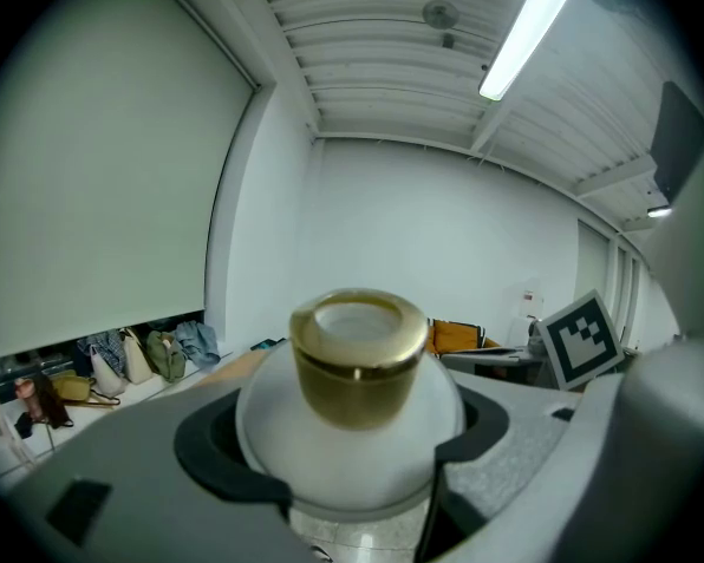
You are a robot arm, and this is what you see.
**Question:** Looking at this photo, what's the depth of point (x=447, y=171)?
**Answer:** 186.8 cm

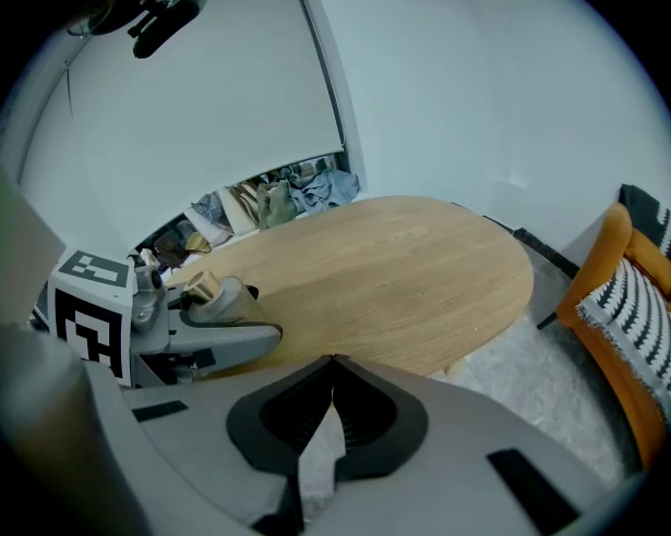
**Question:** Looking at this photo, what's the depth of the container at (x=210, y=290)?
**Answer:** 13.0 cm

